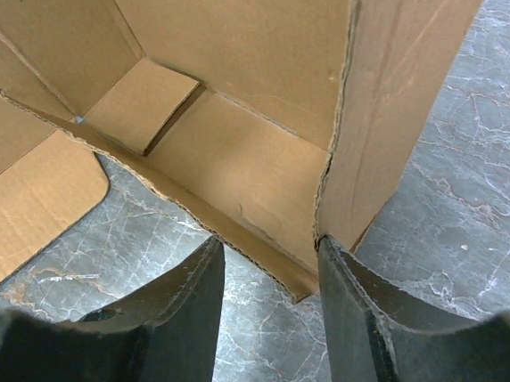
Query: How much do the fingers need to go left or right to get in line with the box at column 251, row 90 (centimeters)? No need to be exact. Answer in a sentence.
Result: The lateral offset of the box at column 251, row 90 from the gripper fingertips is 1 centimeter to the left.
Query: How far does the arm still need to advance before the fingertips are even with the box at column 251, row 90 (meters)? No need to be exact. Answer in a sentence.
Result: The box at column 251, row 90 lies ahead of the gripper tips, along the gripper axis, by 0.09 meters.
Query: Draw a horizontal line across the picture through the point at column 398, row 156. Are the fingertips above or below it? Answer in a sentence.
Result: In the picture, the fingertips are below the point at column 398, row 156.
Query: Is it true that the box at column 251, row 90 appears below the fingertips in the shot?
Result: No.
